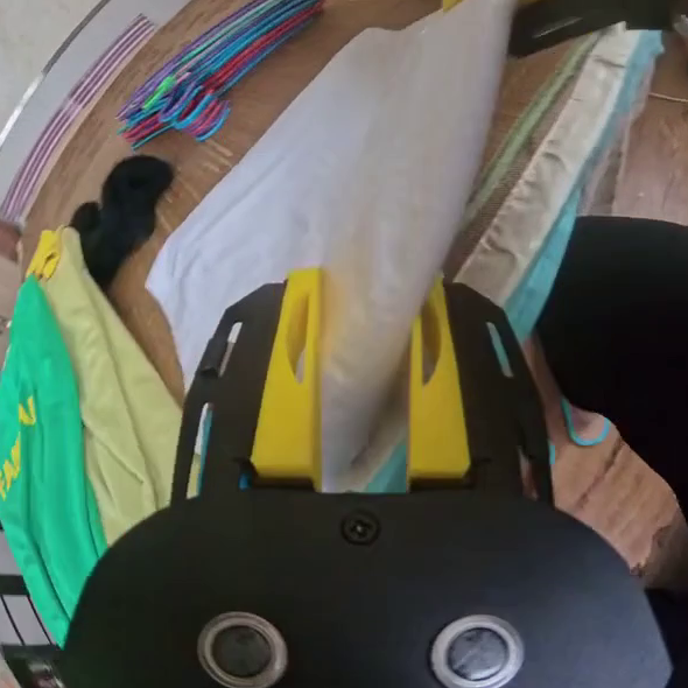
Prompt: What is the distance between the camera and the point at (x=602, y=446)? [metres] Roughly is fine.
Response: 0.58 metres.

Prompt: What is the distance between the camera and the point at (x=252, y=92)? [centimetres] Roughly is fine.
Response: 39 centimetres.

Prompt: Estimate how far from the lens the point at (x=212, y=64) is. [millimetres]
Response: 362 millimetres.

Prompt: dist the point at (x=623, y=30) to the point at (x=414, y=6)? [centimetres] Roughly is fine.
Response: 29 centimetres.

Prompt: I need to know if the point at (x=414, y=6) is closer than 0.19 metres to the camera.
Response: No.

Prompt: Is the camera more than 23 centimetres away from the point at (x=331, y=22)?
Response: Yes.

